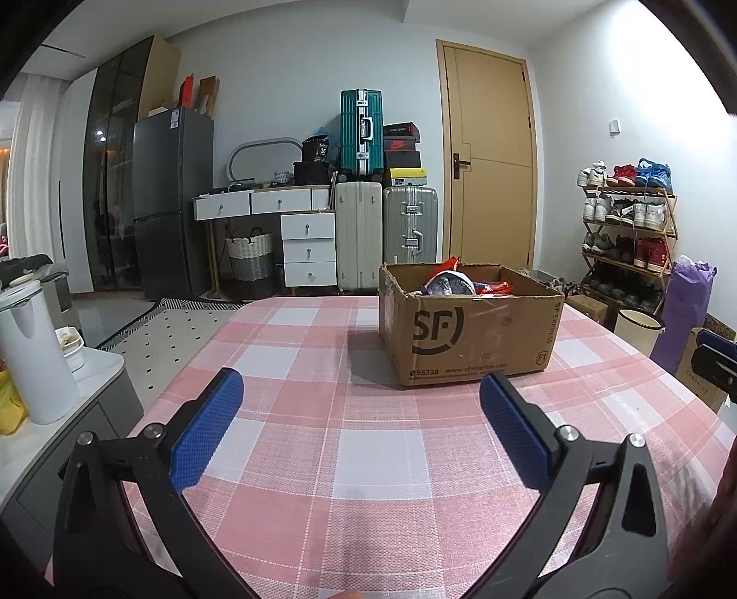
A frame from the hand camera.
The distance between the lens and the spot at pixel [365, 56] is 210.4 cm.
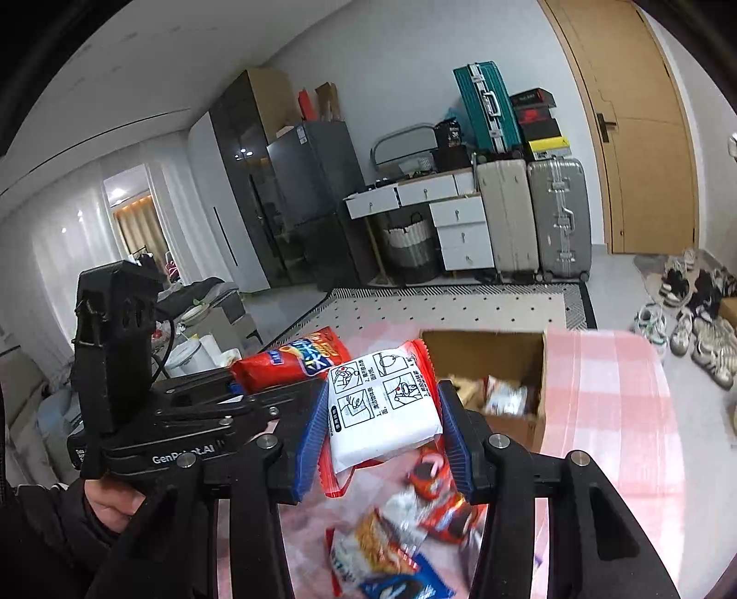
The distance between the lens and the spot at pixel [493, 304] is 175.0 cm.
